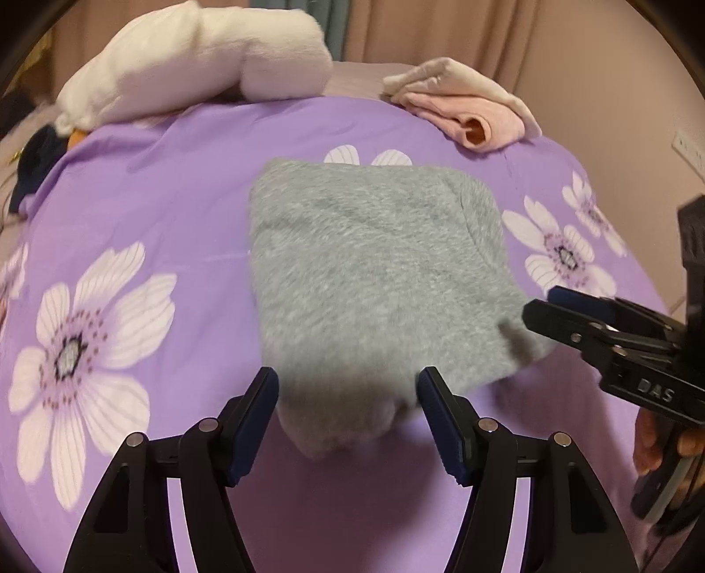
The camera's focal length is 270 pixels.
If you stretched a string from pixel (285, 178) straight to pixel (328, 340), how long would it be (millimetres)? Return JSON. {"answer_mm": 149}
Pixel (235, 319) — depth (millimetres)? Return JSON. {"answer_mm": 180}
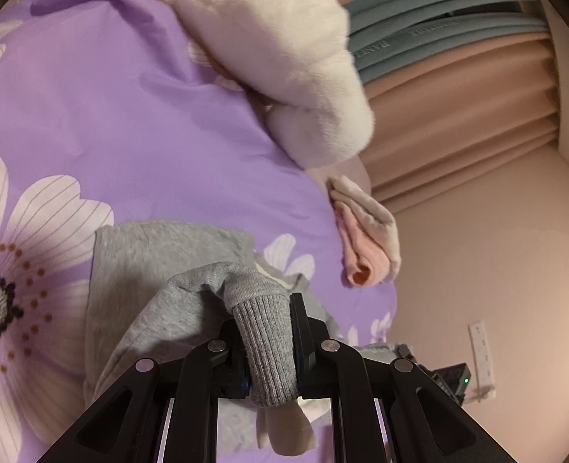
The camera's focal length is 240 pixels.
If you stretched a string from pixel (213, 148) straight to pixel (232, 83), how long would it be (millimetres)? Return JSON. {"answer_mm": 103}
Pixel (232, 83) — depth (millimetres)? Return JSON. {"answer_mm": 290}
